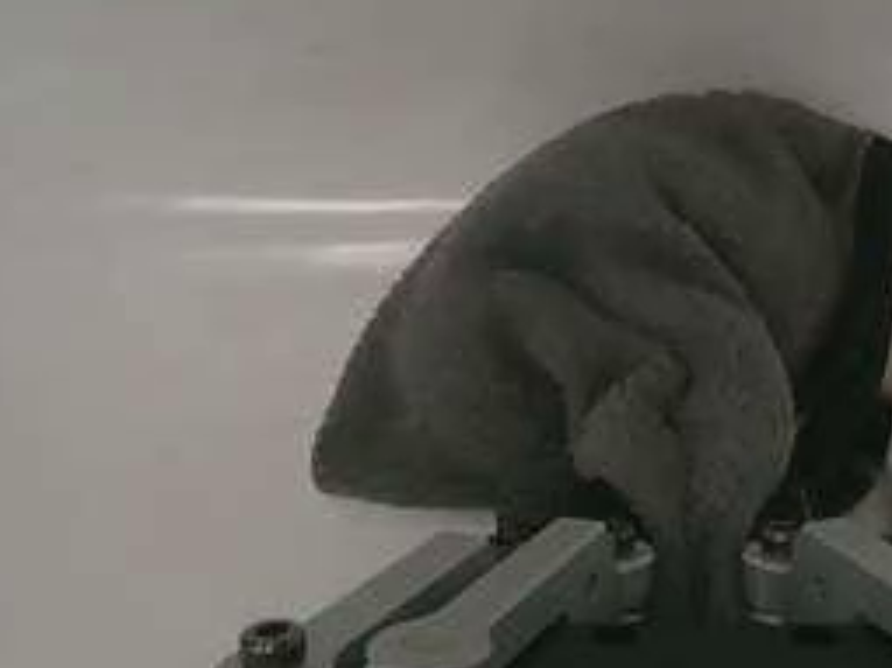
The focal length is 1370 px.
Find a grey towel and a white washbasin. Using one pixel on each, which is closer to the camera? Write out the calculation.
Grey towel: at (631, 306), depth ≈ 20.0 cm
White washbasin: at (40, 43), depth ≈ 23.8 cm
Depths: 20.0 < 23.8
Closer to the camera: grey towel
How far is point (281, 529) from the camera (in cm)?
24.4
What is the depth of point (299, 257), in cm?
25.0
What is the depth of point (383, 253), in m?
0.25
